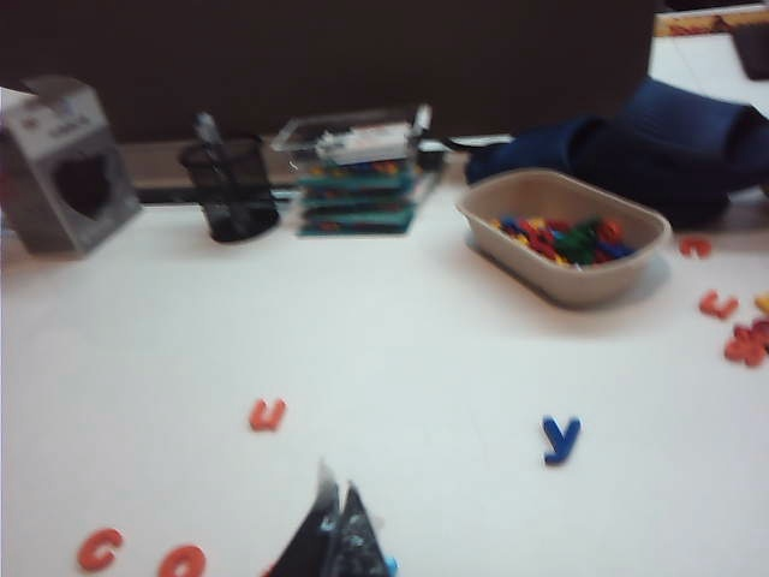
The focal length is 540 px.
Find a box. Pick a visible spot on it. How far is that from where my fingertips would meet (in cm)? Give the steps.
Where the fingertips would meet: at (340, 499), depth ≈ 9.6 cm
Box: at (67, 192), depth ≈ 63.1 cm
Ahead = object depth - fingertip depth = 63.1 - 9.6 = 53.5 cm
Right of the fingertips ≈ -36.3 cm
Down from the fingertips ≈ -14.5 cm
Distance = √(ahead² + right² + down²) = √(53.5² + (-36.3)² + (-14.5)²) = 66.3 cm
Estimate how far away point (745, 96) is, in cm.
75.8
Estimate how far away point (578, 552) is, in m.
0.28
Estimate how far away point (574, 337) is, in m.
0.41
